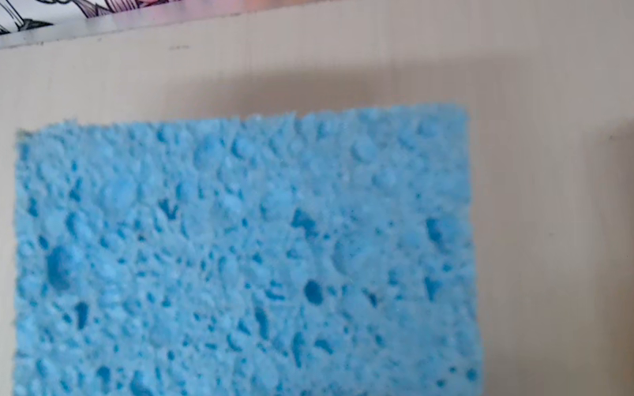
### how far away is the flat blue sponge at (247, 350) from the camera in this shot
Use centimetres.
~7 centimeters.

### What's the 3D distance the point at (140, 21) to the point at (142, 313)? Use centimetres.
~26 centimeters.

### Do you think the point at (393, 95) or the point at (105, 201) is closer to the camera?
The point at (105, 201).

